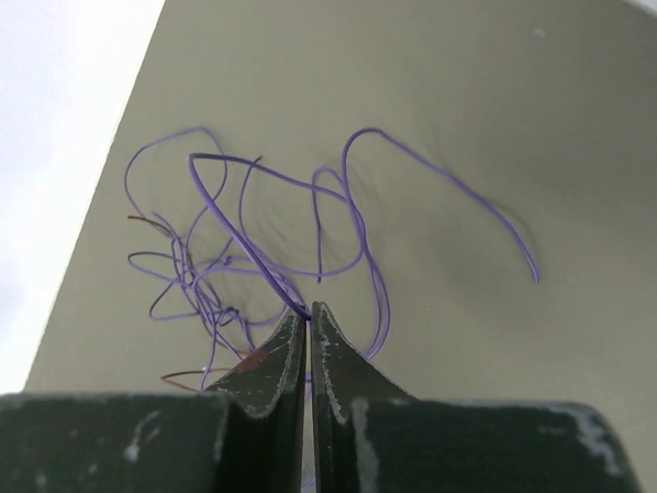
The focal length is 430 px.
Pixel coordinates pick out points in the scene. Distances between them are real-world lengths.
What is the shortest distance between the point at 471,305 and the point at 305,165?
12.4 cm

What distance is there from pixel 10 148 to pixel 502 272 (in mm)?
432

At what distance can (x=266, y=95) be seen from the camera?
27.5 centimetres

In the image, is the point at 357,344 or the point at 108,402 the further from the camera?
the point at 357,344

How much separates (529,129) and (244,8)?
206mm

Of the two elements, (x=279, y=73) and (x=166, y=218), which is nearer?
(x=279, y=73)

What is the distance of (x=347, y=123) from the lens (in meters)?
0.238

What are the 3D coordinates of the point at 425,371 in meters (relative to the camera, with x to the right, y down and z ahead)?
(0.049, 0.062, 0.215)

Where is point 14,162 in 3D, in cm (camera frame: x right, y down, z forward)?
(-29.9, -8.0, 40.1)

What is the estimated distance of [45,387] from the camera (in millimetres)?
541

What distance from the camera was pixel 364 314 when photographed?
0.774ft

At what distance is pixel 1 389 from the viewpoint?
618mm

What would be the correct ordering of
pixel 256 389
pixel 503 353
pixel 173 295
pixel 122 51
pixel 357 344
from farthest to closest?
pixel 122 51 → pixel 173 295 → pixel 357 344 → pixel 503 353 → pixel 256 389

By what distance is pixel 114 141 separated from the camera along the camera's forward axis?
40.0cm

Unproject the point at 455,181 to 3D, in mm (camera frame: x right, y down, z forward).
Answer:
(59, -30, 201)

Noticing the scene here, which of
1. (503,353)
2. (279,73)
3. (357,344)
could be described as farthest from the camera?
(279,73)

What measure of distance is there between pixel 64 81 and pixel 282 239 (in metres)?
0.272

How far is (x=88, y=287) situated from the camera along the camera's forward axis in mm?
448

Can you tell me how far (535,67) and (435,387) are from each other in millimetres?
151

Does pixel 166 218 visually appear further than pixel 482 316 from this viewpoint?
Yes

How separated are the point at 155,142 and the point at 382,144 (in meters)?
0.220

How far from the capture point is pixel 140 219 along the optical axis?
37.7 cm

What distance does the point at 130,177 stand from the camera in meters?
0.384
